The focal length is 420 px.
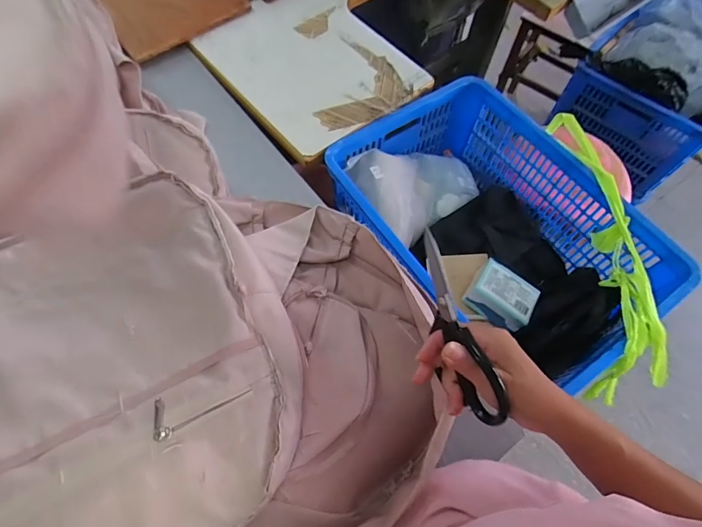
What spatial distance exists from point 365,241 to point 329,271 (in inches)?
2.51

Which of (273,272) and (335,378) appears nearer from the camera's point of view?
(335,378)

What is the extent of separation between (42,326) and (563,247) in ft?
3.078

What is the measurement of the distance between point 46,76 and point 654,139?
1328mm

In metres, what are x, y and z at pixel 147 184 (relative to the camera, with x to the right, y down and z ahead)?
(-0.221, -0.085, 0.452)

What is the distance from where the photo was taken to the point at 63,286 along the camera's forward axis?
42.3 cm

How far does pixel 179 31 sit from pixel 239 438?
914mm

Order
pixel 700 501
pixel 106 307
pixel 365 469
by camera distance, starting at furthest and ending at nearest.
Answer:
pixel 365 469 > pixel 106 307 > pixel 700 501

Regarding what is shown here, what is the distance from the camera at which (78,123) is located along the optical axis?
239 mm

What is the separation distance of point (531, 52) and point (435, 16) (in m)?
0.580

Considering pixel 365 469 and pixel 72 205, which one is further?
pixel 365 469

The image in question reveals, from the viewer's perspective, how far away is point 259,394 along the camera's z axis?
14.57 inches

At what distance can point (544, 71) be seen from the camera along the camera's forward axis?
1.704 m

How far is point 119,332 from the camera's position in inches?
15.69

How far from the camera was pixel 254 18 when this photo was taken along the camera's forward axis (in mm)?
956

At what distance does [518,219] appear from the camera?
92.6 centimetres

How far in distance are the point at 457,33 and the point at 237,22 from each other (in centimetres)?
108.4

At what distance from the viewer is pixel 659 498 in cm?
32.0

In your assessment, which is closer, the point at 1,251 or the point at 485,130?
the point at 1,251

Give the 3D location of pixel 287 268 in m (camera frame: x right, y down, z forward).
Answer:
(-0.082, 0.006, 0.540)

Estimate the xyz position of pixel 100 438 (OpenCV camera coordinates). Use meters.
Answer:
(-0.206, 0.144, 0.343)

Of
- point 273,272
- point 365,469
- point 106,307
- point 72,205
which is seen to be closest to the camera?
point 72,205

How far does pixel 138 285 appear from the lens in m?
0.421
